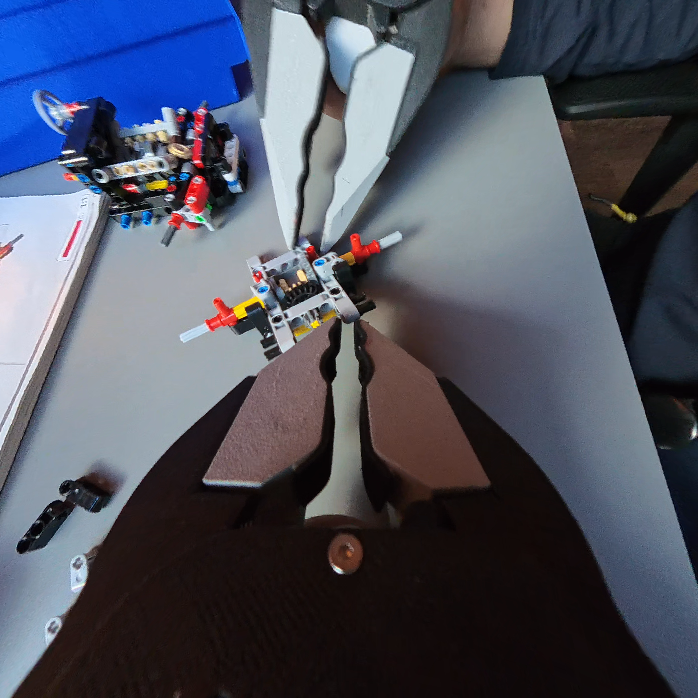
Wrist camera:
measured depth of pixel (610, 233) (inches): 12
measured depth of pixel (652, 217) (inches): 11
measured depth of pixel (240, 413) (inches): 3
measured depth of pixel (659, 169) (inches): 14
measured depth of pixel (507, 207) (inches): 8
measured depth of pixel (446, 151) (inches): 8
